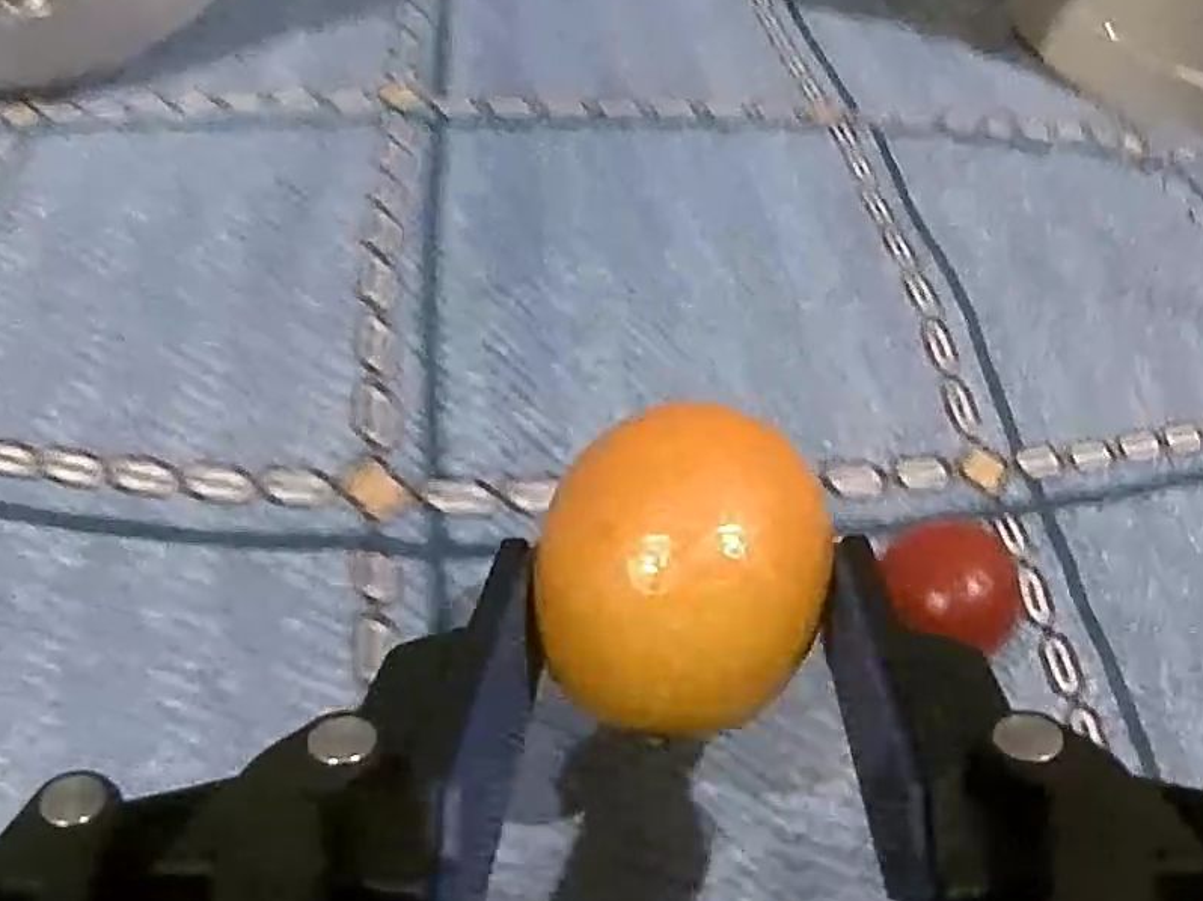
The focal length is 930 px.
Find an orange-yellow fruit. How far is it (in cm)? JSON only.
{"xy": [689, 544], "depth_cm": 10.3}
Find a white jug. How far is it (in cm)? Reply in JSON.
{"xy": [1166, 14], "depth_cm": 31.5}
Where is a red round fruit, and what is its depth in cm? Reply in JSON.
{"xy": [948, 571], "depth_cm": 15.0}
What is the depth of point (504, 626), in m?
0.099
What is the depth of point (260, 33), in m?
0.270
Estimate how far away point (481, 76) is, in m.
0.264
